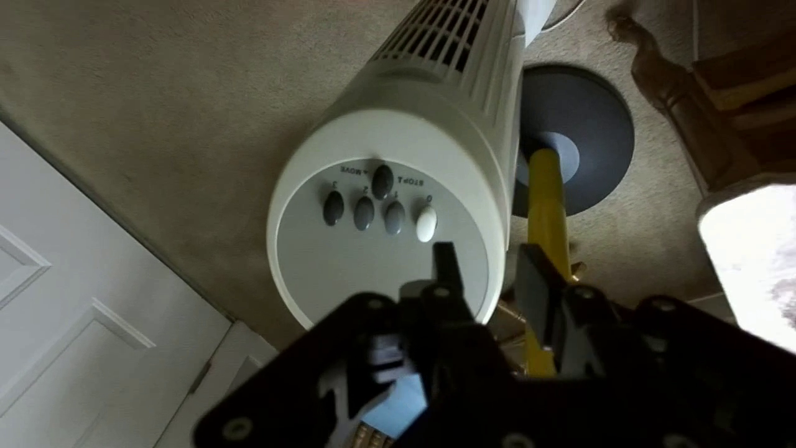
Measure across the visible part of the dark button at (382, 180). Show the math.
Real span: about 1.8 cm
Edges: (380, 199), (385, 164)
Apparent span = sqrt((385 - 380)^2 + (199 - 164)^2) = 35 px
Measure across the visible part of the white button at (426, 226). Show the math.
Real span: about 1.9 cm
Edges: (426, 206), (426, 242)
Apparent span = 242 - 206 = 36 px
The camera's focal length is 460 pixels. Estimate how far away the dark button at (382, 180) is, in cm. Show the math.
Depth = focal length * real span / apparent span = 460 * 1.8 / 35 = 23.7 cm
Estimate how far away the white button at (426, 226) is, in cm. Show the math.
Depth = focal length * real span / apparent span = 460 * 1.9 / 36 = 24.3 cm
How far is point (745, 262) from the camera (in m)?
0.419
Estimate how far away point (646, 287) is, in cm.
112.7
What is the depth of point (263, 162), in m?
1.171
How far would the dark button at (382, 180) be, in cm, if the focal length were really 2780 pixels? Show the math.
Depth = focal length * real span / apparent span = 2780 * 1.8 / 35 = 143.0 cm
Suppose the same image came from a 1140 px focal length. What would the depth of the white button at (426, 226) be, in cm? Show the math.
Depth = focal length * real span / apparent span = 1140 * 1.9 / 36 = 60.2 cm
